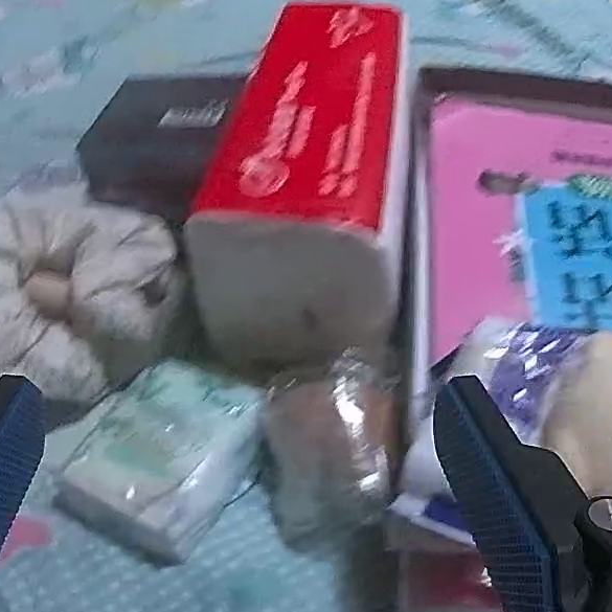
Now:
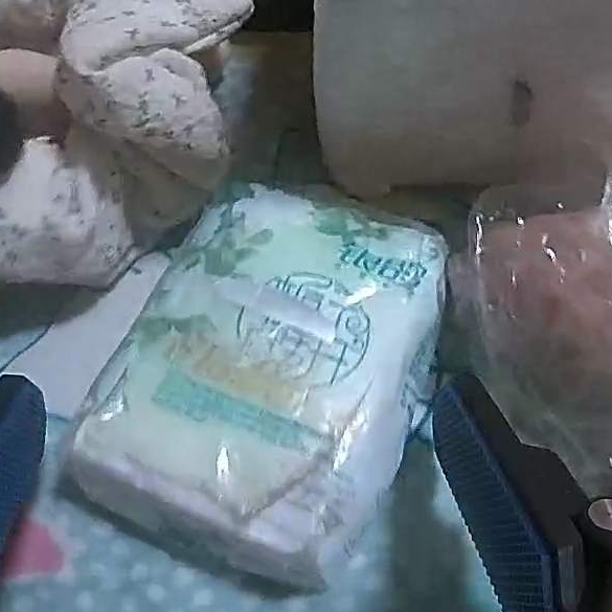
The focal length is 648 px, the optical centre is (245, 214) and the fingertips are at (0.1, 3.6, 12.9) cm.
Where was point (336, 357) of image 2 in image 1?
[190, 443]
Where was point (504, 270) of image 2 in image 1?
[281, 409]
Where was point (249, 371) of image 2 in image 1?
[149, 445]
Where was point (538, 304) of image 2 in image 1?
[293, 425]
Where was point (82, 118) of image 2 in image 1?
[79, 323]
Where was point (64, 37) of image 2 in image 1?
[72, 275]
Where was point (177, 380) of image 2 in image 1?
[115, 447]
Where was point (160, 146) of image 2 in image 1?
[119, 338]
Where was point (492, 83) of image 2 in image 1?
[288, 313]
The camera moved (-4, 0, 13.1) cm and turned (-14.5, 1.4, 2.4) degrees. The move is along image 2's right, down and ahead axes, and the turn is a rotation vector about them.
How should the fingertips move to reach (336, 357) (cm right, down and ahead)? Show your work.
Match in image 1: (190, 443)
Lens distortion: small
With the camera's turn undone = (190, 443) rotated by (14.5, -1.4, -2.4) degrees = (183, 273)
Shift in x = 183 - 336 = -153 px
Pixels from centre = 183 - 245 = -62 px
Depth = (focal length · move right - pixels from centre · move ahead) / shift = (648 · (-4) - (-62) · 13.1) / (-153) = (-2592 - (-812.2)) / (-153) = -1779.8 / (-153) = 11.6 cm
Right of the camera = (x - centre x) · depth / focal length = (336 - 245) · 11.6 / 648 = 1.6 cm
Down from the camera = (y - centre y) · depth / focal length = (357 - 214) · 11.6 / 648 = 2.6 cm
Offset = (right, down, depth) - fingertips = (1.6, 2.6, 11.6) - (0.1, 3.6, 12.9) = (1.5, -1.0, -1.3) cm
Between the fingers? maybe
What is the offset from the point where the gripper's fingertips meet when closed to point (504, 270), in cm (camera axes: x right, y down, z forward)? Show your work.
Match in image 1: (281, 409)
Lens distortion: large, but it mostly cancels out here
With the camera's turn undone = (281, 409) rotated by (14.5, -1.4, -2.4) degrees = (268, 238)
Shift in x = 268 - 504 = -236 px
Pixels from centre = 268 - 245 = 23 px
Depth = (focal length · move right - pixels from centre · move ahead) / shift = (648 · (-4) - 23 · 13.1) / (-236) = (-2592 - 301.3) / (-236) = -2893.3 / (-236) = 12.3 cm
Right of the camera ≈ 5.2 cm
Down from the camera ≈ 1.1 cm
Offset = (right, down, depth) - fingertips = (5.2, 1.1, 12.3) - (0.1, 3.6, 12.9) = (5.1, -2.5, -0.6) cm
Between the fingers? no
